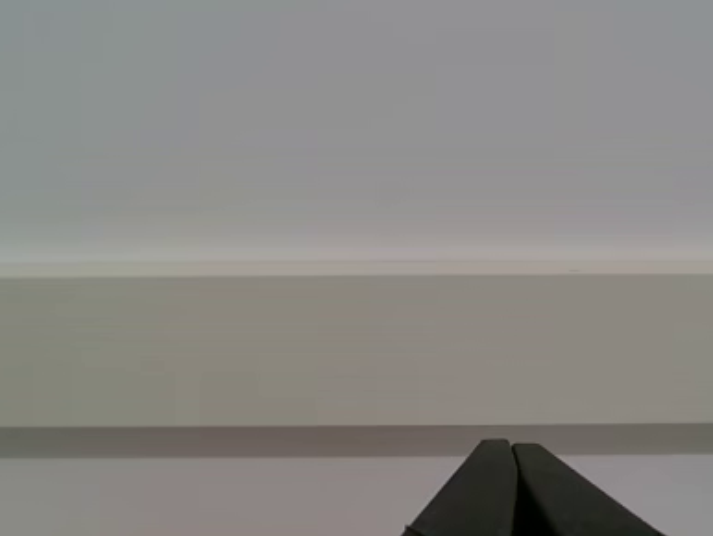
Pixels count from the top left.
Estimate the camera's range to the spot at pixel (0, 365). (Unit: cm) Roughly is fine. Don't use digits.
Answer:
forty-seven centimetres
Find the distance between the spot at pixel (19, 363) and the camera. (Unit: cm) Roughly is fine. Don't use digits.
Answer:
forty-seven centimetres
If you measured from the camera, would the spot at pixel (217, 483) or the spot at pixel (281, 357) be closer?
Answer:
the spot at pixel (281, 357)
So how far is the spot at pixel (217, 483) from the spot at pixel (433, 309) (cm)? Roughly is fine. Don't use digits.
Answer:
twenty-two centimetres
What's the as-the-crow-flies distance from the spot at pixel (196, 60) to the spot at pixel (281, 357) (cm)? Roughly is fine. Don't use digits.
Answer:
seventeen centimetres
So how far away from us is the spot at pixel (196, 60) in this picture (cm)? Roughly is fine. Don't use digits.
Answer:
forty centimetres
